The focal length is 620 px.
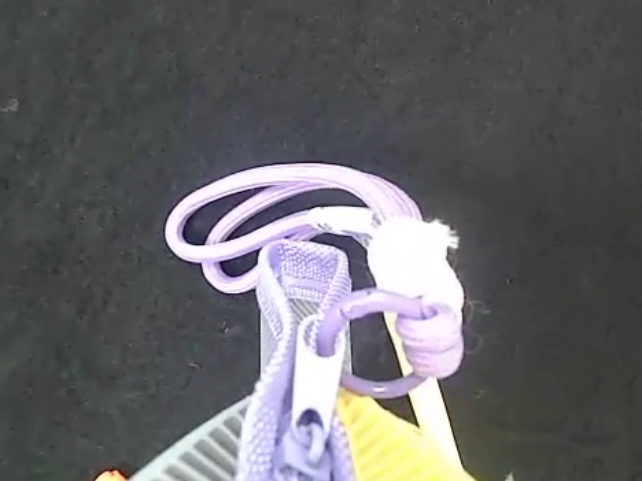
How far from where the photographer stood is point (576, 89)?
0.207 m

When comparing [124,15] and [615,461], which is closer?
[124,15]

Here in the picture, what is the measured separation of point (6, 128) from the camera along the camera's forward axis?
18.9cm

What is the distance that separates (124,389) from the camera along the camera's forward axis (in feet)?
0.715

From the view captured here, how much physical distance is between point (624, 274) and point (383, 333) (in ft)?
0.301

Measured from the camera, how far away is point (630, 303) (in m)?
0.232

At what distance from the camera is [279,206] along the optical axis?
0.664 ft

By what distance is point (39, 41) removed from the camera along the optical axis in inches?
7.22

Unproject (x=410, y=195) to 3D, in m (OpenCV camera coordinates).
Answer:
(0.030, -0.015, 0.210)

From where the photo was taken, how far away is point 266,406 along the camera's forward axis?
111 mm

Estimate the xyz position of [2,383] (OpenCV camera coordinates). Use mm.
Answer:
(-108, 48, 211)

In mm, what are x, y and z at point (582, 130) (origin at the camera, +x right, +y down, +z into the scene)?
(88, -37, 211)

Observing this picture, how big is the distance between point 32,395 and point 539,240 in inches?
7.26

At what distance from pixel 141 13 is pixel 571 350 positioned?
189mm

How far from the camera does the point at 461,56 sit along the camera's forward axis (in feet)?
0.653

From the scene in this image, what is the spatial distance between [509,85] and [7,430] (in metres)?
0.206

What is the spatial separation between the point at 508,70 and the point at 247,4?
0.084 meters

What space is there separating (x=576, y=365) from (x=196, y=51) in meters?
0.177

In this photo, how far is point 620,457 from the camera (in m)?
0.253
